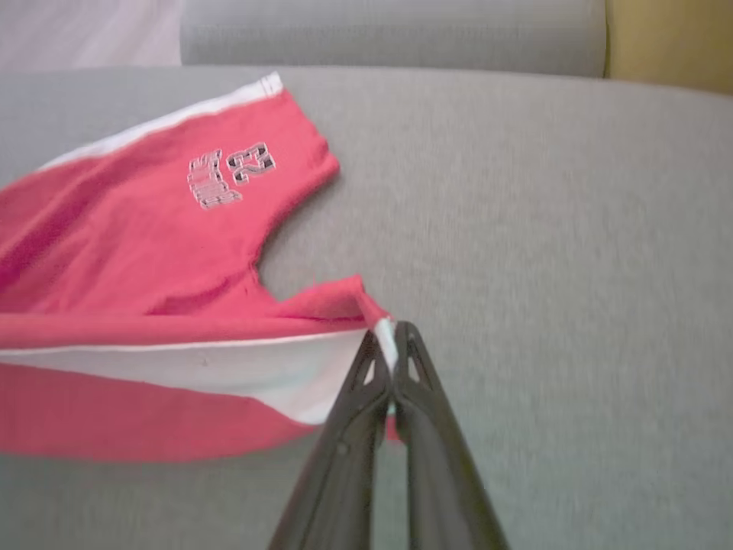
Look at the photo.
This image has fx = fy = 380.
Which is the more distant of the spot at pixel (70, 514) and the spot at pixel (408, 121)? The spot at pixel (408, 121).
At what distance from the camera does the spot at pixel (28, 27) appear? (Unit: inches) 52.0 inches.
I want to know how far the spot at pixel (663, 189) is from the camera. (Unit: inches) 10.3 inches.
